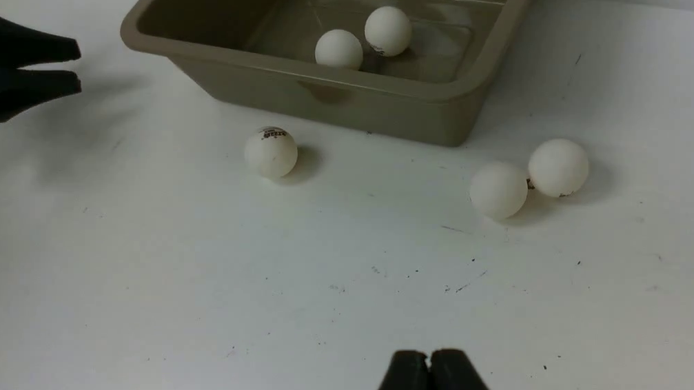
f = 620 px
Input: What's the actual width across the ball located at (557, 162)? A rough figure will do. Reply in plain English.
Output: The ball located at (557, 162): about 4 cm.
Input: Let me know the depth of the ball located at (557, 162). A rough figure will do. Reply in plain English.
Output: About 42 cm.
